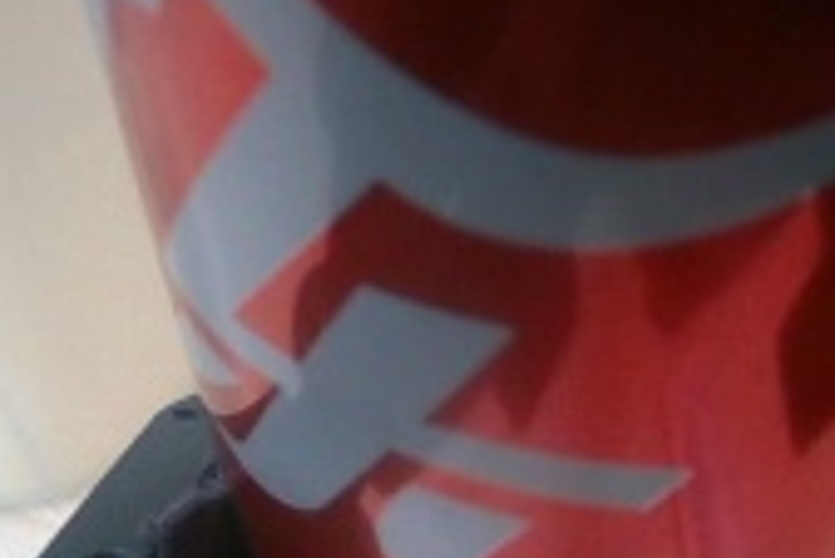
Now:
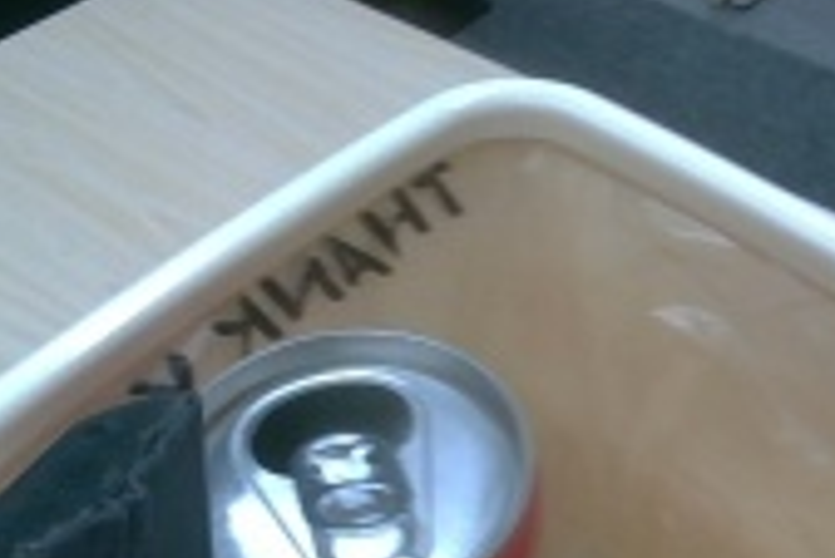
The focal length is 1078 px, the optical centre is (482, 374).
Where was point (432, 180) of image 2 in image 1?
out of view
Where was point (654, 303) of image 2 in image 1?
out of view
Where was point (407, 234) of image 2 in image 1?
out of view
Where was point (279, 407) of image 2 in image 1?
out of view
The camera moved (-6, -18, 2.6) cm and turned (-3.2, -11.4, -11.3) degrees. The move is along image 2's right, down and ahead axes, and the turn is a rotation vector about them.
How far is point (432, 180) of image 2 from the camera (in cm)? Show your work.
In image 1: out of view, so can't triangulate
Estimated depth ≈ 22.4 cm
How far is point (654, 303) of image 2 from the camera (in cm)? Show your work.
In image 1: out of view, so can't triangulate
Estimated depth ≈ 22.9 cm
